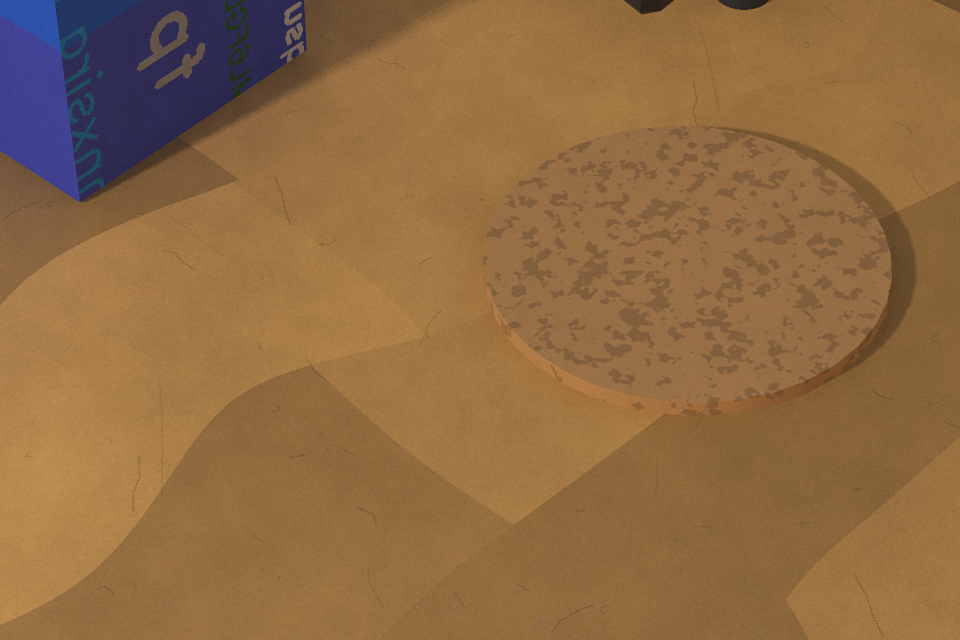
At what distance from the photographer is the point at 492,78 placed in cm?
72.5

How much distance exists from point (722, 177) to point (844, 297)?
47 millimetres

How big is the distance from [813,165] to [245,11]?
135 millimetres

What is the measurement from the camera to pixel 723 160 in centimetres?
69.7

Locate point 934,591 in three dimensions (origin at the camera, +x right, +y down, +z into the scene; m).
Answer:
(0.090, 0.054, 0.608)

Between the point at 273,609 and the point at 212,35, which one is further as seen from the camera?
the point at 212,35

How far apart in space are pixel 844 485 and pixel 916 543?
2.1 centimetres

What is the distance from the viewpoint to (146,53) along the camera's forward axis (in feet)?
2.248

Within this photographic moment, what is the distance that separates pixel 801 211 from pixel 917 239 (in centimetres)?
2.7

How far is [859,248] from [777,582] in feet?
0.320

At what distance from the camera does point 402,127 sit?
2.336 ft

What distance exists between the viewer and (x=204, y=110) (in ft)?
2.335

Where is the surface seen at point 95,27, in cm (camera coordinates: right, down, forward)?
(-8.4, -6.4, 66.7)

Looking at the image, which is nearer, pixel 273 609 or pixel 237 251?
pixel 273 609

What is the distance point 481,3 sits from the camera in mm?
746

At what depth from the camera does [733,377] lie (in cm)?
64.6

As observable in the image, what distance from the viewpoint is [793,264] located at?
0.672 metres

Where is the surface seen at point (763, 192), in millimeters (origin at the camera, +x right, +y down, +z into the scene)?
(64, -29, 689)

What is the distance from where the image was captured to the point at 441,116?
715 millimetres

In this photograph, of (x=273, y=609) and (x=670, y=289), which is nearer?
(x=273, y=609)
